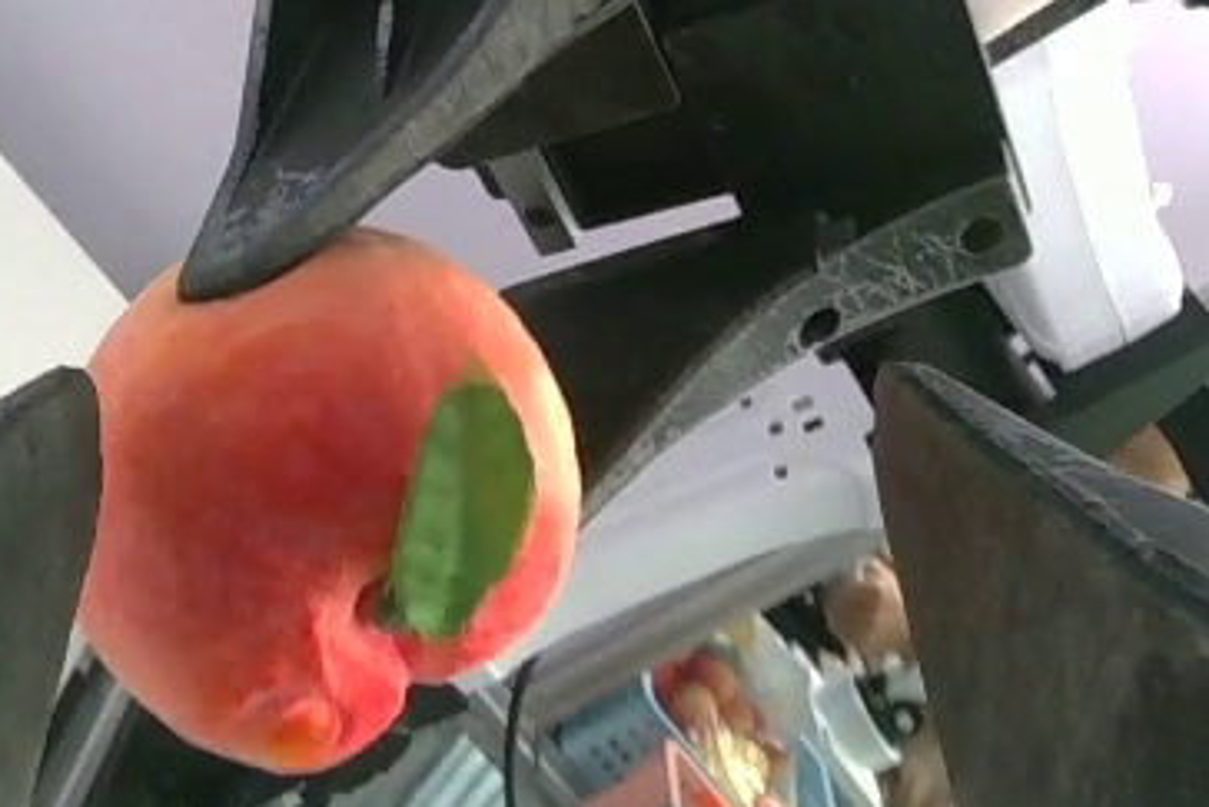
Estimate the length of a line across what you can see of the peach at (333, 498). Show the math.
Actual size ≈ 6.8 cm
Edges: (325, 770), (341, 245)
Apparent size = √((341 - 325)² + (770 - 245)²) = 525 px
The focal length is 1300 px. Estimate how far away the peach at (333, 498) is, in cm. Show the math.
Depth = focal length · actual size / apparent size = 1300 · 6.8 / 525 = 16.8 cm
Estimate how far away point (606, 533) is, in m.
0.49
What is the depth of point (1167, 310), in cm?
45.5
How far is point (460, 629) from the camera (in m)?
0.17
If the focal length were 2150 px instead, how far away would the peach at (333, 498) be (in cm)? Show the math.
Depth = focal length · actual size / apparent size = 2150 · 6.8 / 525 = 27.8 cm
